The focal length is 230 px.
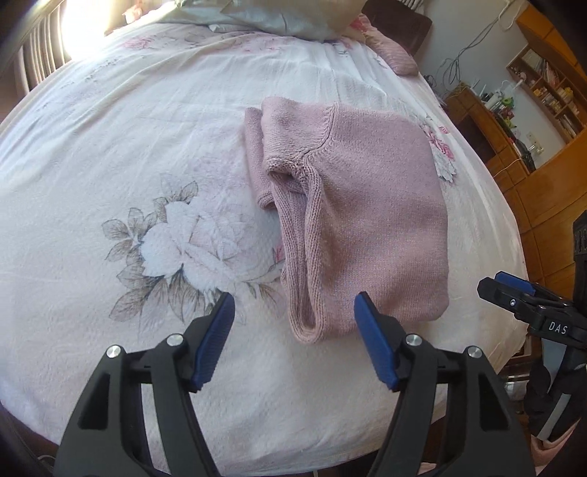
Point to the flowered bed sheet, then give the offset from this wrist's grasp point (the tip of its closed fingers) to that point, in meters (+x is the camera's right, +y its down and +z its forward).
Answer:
(110, 183), offset (-0.194, -0.097, 0.044)

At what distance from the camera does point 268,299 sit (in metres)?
0.189

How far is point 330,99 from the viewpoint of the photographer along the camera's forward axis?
354 millimetres

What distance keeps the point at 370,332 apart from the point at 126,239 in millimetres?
208

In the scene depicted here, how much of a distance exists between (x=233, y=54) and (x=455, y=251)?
58.5 centimetres

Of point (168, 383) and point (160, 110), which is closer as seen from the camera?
point (168, 383)

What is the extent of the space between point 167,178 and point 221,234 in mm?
90

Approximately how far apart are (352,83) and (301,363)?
0.533 metres

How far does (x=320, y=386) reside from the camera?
17.2 centimetres

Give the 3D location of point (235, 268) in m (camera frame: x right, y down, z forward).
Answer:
(-0.052, 0.023, 0.194)

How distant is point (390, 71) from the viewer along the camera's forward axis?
670mm

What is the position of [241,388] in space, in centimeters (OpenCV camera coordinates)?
(-4.3, 11.9, 15.3)

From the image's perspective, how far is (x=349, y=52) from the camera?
575mm

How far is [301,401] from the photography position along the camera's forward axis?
0.531ft

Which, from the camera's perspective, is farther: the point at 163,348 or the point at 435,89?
the point at 435,89

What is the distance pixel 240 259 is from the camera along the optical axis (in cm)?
19.8

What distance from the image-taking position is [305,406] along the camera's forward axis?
0.529 feet

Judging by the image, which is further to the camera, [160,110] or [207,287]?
[160,110]

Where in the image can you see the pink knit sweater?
(367, 205)
